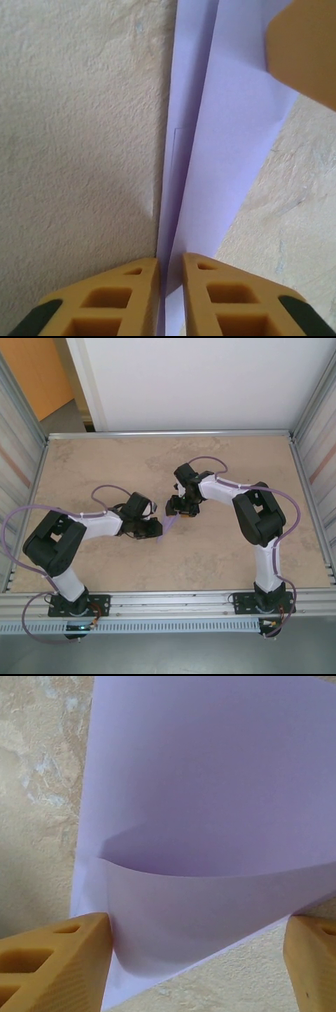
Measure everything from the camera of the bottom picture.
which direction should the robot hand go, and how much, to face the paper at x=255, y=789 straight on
1.2 centimeters right / 4.0 centimeters up

